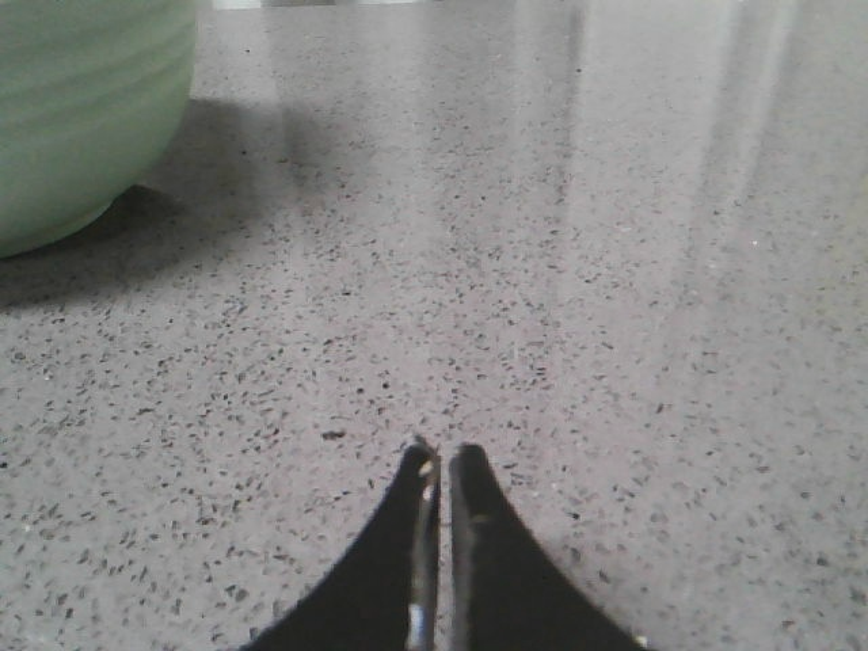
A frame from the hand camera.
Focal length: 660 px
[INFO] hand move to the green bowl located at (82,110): Left by 11 centimeters; up by 6 centimeters; forward by 12 centimeters
